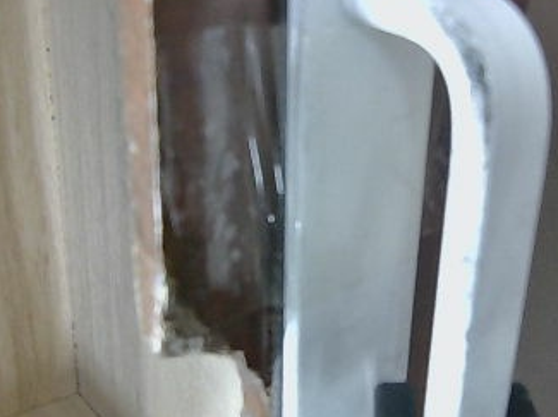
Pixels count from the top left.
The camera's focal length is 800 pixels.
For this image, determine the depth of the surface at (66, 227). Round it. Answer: 0.34 m
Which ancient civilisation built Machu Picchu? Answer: The Inca
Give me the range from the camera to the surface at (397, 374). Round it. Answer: 0.14 m
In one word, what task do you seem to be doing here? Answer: Opening
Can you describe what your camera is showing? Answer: I see a close-up of a silvery metal plate with a curved handle, next to a dark brown glossy surface and some pale wood with a rough, broken edge.
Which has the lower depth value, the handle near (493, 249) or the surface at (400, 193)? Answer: the handle near (493, 249)
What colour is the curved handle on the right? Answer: Silver-white
